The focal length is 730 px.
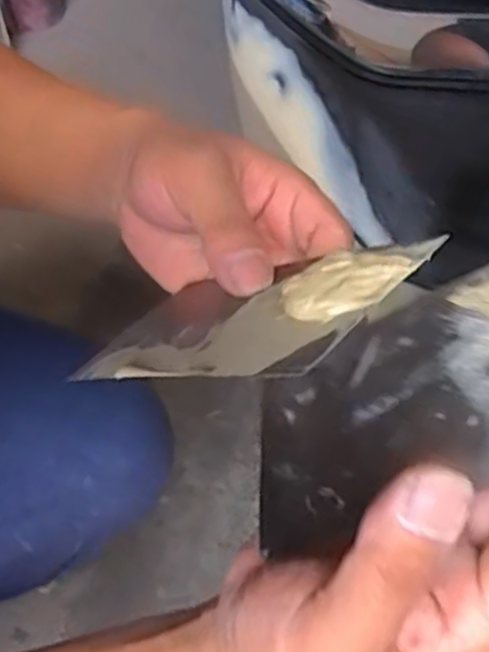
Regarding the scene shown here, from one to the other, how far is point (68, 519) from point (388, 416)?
24.6 centimetres

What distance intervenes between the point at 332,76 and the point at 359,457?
251 millimetres

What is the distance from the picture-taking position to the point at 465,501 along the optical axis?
0.196m

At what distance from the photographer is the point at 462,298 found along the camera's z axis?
0.240 meters

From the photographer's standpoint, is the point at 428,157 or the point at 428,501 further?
the point at 428,157

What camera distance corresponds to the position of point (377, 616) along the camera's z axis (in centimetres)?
19.4

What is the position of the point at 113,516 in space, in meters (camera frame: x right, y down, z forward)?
(-0.073, 0.107, 0.432)

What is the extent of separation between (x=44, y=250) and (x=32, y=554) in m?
0.640

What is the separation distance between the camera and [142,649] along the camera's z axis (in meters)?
0.260

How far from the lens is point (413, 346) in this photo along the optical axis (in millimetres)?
245

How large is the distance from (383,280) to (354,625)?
96 millimetres

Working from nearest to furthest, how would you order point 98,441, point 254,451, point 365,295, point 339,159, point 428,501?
point 428,501
point 365,295
point 339,159
point 98,441
point 254,451

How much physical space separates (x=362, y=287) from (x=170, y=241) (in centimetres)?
12.9

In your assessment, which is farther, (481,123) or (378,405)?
(481,123)

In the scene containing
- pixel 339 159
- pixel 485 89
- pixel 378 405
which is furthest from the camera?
pixel 339 159

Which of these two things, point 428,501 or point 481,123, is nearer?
point 428,501

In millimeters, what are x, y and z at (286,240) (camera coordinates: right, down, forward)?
(18, -36, 300)

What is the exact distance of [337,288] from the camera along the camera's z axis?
0.224 meters

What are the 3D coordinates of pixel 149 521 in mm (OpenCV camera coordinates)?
(-90, 187, 733)

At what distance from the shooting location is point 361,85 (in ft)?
1.277

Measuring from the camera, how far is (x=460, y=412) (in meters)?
0.220

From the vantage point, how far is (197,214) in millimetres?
284
